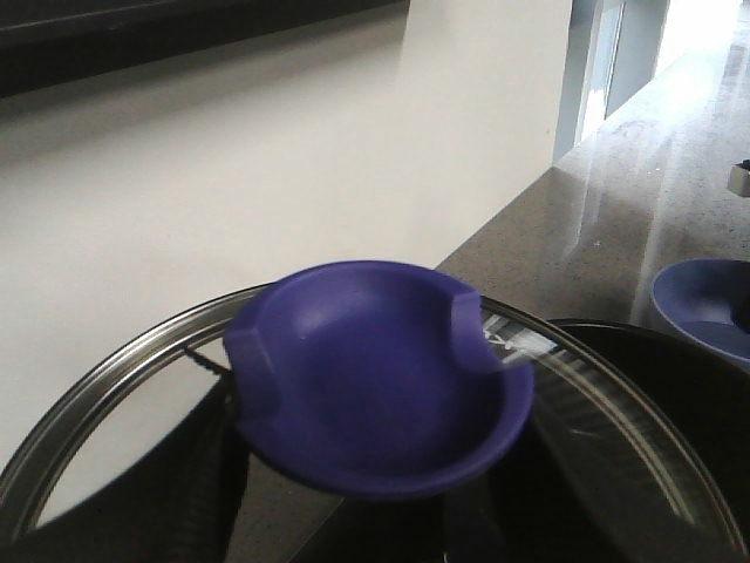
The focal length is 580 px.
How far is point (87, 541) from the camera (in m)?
0.063
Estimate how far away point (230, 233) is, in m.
0.380
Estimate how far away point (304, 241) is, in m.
0.446
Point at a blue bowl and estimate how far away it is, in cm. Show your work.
Position in the image: (379, 395)
Edges: (237, 380), (532, 380)
Apparent span = 532 - 237 = 295 px
True span ≈ 5.1 cm
Distance = focal length * true span / apparent span = 580 * 5.1 / 295 = 10.0 cm
